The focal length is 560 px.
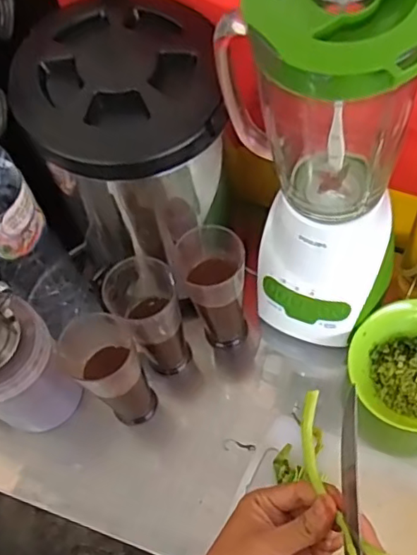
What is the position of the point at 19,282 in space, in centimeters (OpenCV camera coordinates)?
(-24.1, 1.9, 78.6)

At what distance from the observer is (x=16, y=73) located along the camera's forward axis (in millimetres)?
645

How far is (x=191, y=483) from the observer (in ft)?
2.213

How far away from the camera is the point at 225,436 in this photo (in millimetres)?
697

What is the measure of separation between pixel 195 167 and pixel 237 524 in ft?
1.365

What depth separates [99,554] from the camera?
134.3 cm

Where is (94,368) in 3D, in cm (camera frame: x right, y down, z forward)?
(-12.8, 11.1, 65.8)

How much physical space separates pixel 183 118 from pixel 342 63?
0.621 feet

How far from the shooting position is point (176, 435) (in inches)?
28.53

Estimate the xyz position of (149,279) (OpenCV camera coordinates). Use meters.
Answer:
(-0.072, 0.014, 0.766)

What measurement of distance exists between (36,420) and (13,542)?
0.854 m

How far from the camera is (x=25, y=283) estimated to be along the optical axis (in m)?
0.821

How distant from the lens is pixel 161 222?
2.269 feet

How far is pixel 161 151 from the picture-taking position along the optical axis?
59.1cm

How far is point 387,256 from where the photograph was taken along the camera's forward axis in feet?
2.170
